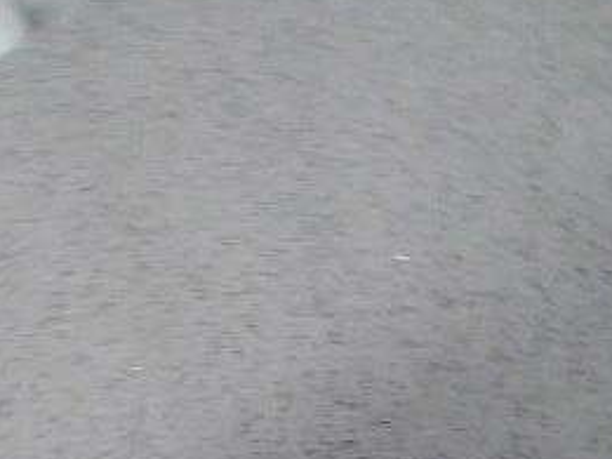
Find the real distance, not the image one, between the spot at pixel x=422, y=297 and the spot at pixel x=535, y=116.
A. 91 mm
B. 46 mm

A

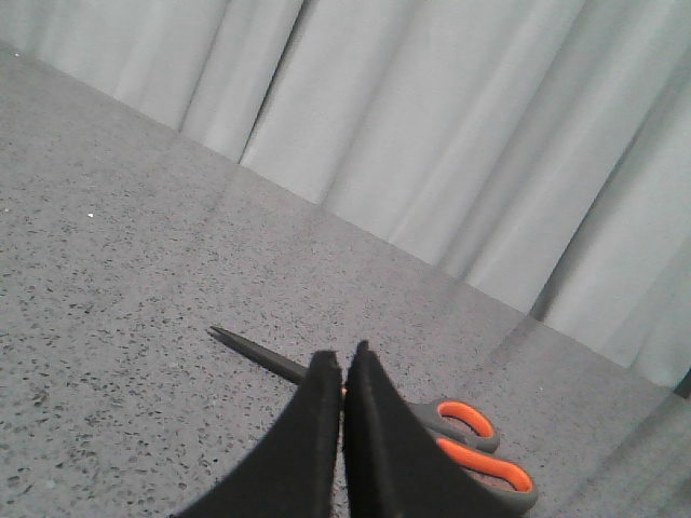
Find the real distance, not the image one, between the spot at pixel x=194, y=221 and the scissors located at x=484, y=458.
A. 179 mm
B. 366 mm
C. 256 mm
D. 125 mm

C

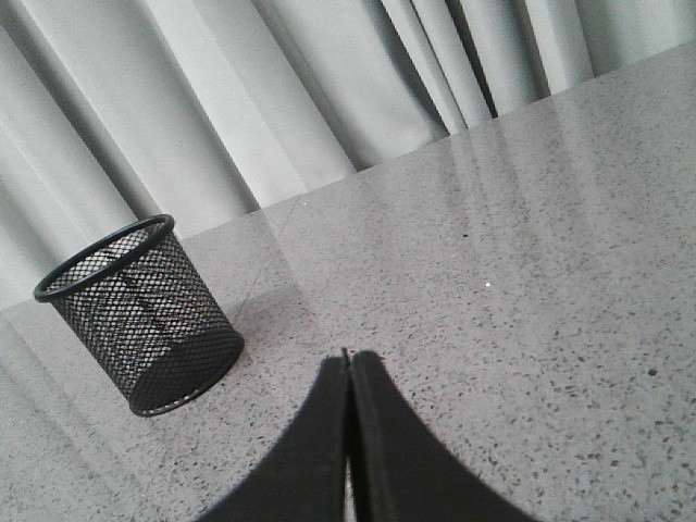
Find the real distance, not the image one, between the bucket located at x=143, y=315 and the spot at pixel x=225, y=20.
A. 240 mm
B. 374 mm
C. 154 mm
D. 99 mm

B

